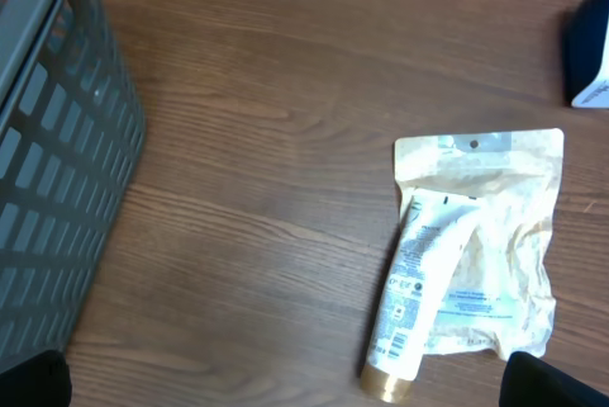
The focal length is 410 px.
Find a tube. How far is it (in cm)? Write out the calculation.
Position in the image: (443, 216)
Edge pixels: (385, 401), (450, 194)
Apparent size = √((450 - 385)² + (401 - 194)²) = 217 px
Physical size ≈ 21.7 cm
Depth = focal length × physical size / apparent size = 410 × 21.7 / 217 = 41.0 cm
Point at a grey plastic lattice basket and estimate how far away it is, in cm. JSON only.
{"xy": [9, 112], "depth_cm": 19.0}
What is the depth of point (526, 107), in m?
0.469
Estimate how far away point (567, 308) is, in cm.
43.8
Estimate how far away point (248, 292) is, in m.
0.433
